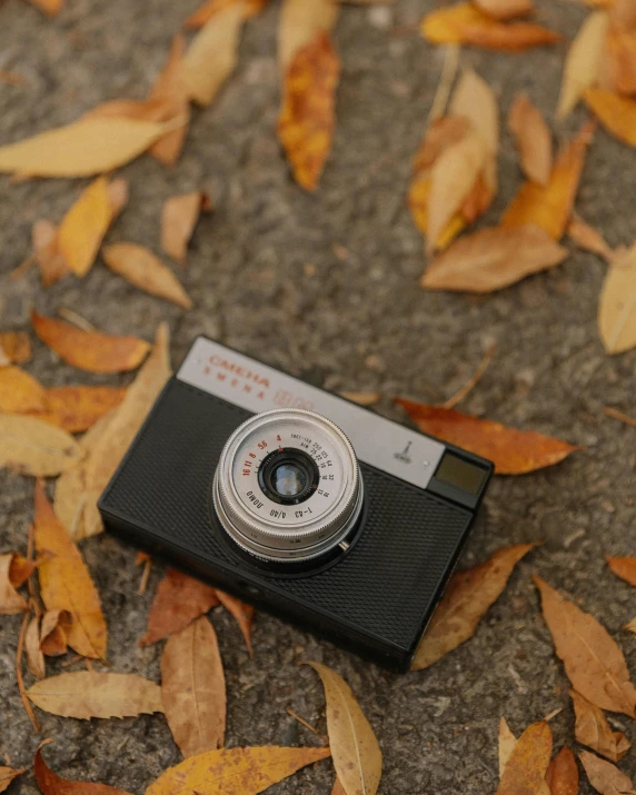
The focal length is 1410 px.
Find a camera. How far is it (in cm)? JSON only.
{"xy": [299, 500], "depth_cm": 39.0}
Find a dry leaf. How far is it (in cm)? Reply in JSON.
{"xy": [123, 426], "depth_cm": 44.6}
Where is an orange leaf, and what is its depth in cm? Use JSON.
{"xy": [489, 438], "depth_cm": 44.8}
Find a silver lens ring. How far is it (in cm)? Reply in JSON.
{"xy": [288, 486], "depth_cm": 39.5}
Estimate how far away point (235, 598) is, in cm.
42.4
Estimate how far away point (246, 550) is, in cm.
39.7
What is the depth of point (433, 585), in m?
0.401
